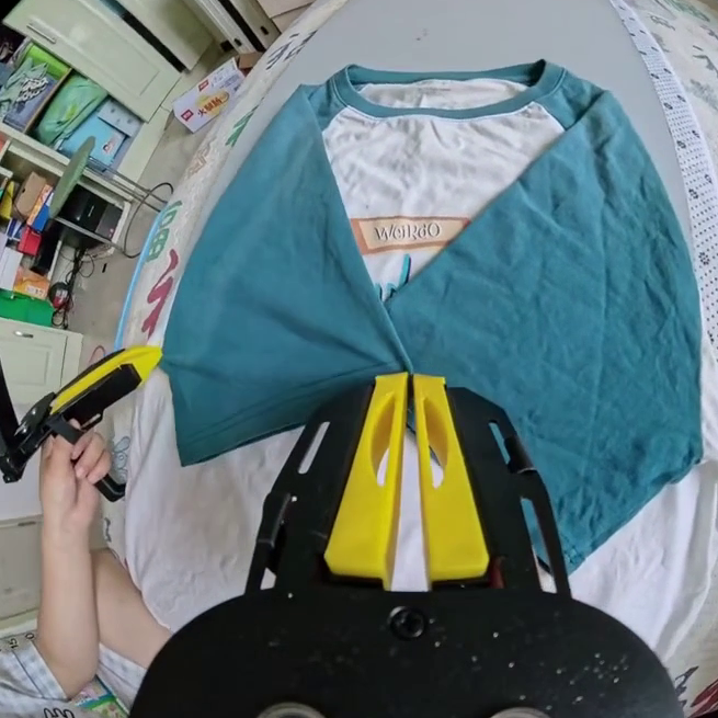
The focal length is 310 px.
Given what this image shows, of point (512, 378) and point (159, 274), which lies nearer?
point (512, 378)

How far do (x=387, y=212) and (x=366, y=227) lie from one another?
22mm

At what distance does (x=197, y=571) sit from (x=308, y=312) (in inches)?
11.98

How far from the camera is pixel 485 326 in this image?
0.208m

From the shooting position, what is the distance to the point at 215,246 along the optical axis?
12.92 inches

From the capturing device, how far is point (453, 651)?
1.35 inches

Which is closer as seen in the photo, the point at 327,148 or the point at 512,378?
the point at 512,378

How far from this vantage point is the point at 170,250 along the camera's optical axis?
402mm

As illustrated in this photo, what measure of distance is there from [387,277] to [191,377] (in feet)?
0.736

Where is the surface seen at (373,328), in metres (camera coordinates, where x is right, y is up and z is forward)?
(0.011, 0.024, 0.241)

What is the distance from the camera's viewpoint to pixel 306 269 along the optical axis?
0.275 m

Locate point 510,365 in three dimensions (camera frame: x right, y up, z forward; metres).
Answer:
(0.104, -0.003, 0.197)

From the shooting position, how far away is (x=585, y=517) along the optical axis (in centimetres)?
15.7

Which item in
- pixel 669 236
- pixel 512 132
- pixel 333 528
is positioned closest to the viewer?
pixel 333 528

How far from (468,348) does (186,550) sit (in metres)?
0.360

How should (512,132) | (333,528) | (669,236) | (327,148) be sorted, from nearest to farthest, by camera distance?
1. (333,528)
2. (669,236)
3. (512,132)
4. (327,148)

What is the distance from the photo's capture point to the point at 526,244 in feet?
0.675

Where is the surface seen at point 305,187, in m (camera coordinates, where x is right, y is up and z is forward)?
(-0.060, 0.174, 0.296)

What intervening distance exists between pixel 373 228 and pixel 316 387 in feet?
0.467

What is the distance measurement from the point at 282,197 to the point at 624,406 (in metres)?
0.363

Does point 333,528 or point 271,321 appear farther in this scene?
point 271,321

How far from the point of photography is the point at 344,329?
0.822ft

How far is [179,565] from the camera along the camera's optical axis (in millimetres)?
287
